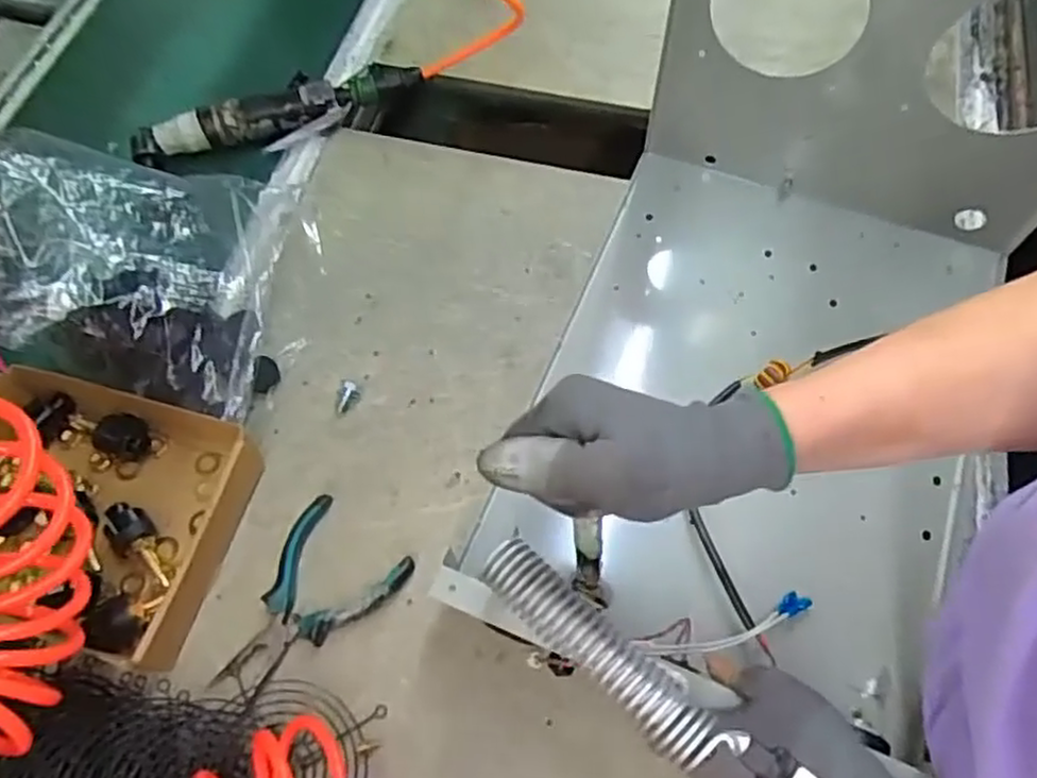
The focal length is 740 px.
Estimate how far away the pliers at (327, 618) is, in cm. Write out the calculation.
Edge pixels: (209, 685), (412, 557)
Physical size across the view ≈ 17.4 cm
Size in pixels = √((412 - 209)² + (685 - 557)²) = 240 px
Distance = focal length × physical size / size in pixels = 740 × 17.4 / 240 = 53.6 cm
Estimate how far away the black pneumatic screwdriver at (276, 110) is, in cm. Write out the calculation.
Edge pixels: (131, 151), (424, 79)
Physical size across the view ≈ 30.1 cm
Size in pixels = √((424 - 131)² + (151 - 79)²) = 302 px
Distance = focal length × physical size / size in pixels = 740 × 30.1 / 302 = 73.8 cm
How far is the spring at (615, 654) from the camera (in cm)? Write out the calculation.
Edge pixels: (500, 545), (737, 754)
Physical size across the view ≈ 16.5 cm
Size in pixels = √((737 - 500)² + (754 - 545)²) = 316 px
Distance = focal length × physical size / size in pixels = 740 × 16.5 / 316 = 38.6 cm
